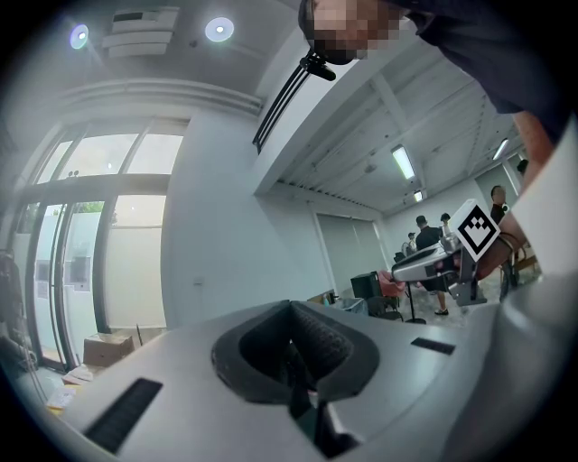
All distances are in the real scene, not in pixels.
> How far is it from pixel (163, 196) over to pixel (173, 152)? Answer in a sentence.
They're about 3.2ft apart.
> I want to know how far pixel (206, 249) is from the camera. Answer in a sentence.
Pixel (206, 249) sits about 4.7ft away.
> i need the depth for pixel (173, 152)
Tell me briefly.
Maybe 6.1ft.
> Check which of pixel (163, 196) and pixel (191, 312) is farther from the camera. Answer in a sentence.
Pixel (163, 196) is the farther one.
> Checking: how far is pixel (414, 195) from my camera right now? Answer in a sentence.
It's about 11.7ft away.
